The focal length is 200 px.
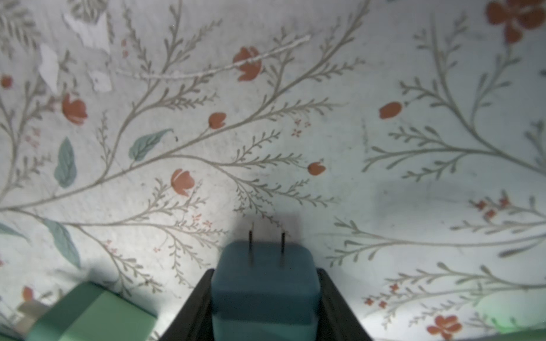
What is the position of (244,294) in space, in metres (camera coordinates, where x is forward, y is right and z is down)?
(0.073, -0.011, 0.043)

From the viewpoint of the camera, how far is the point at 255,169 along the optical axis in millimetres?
90

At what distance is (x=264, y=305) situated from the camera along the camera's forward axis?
74 millimetres

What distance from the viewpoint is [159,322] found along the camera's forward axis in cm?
11.2

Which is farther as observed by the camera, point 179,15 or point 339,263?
point 339,263

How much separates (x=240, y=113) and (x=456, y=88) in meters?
0.087

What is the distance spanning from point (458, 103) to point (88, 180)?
168 millimetres

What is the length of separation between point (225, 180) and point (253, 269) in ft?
0.123

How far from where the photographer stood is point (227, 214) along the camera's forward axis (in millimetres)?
96

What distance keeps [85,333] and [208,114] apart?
0.356 ft

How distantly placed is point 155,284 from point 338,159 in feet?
0.371

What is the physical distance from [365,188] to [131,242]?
119mm

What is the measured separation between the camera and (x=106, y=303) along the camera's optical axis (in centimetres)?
10.1

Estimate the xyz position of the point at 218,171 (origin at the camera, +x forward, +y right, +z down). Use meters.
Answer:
(0.091, -0.025, 0.001)

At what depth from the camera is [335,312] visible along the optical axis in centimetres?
7.1

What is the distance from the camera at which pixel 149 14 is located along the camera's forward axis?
0.257ft

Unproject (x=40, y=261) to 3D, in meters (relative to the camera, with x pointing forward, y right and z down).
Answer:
(0.107, -0.129, 0.047)

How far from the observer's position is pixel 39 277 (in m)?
0.110

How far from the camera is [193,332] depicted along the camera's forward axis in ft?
0.202
